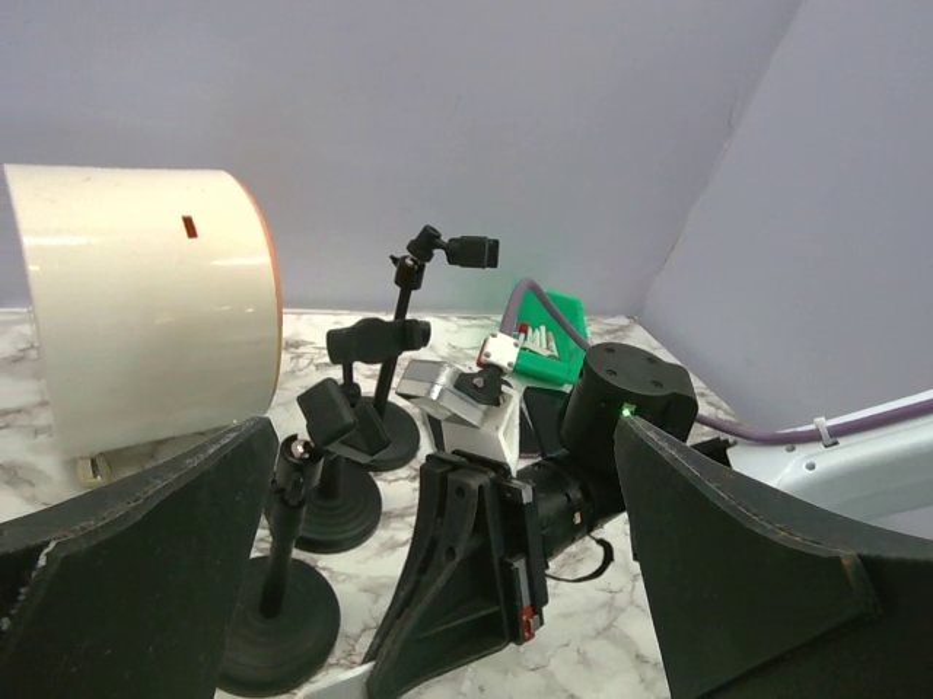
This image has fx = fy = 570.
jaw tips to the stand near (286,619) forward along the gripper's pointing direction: 4.5cm
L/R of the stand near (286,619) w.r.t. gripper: left
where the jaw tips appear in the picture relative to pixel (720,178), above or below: below
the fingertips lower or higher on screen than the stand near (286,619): higher
